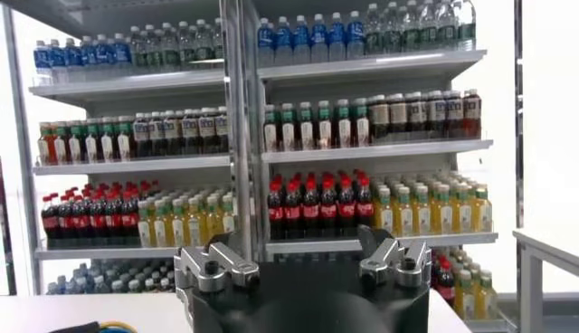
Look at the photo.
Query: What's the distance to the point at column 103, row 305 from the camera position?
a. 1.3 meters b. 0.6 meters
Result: b.
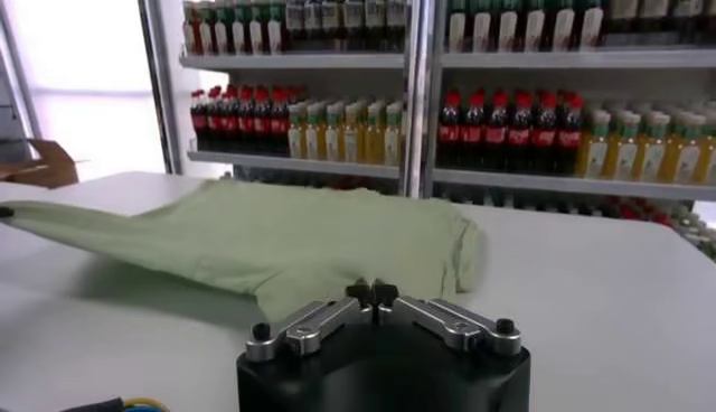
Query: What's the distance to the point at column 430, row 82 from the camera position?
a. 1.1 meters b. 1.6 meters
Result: a.
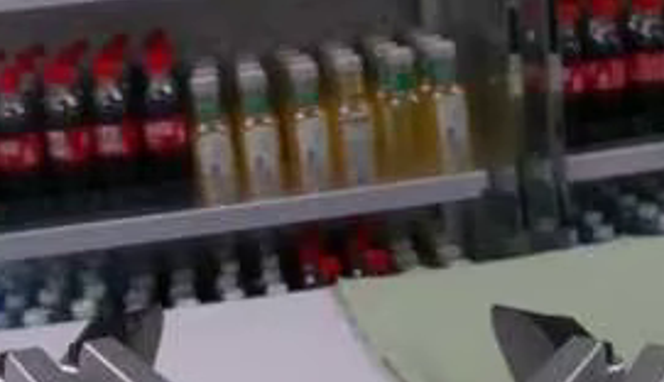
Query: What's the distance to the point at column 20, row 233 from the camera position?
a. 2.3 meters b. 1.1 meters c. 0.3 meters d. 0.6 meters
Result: b.
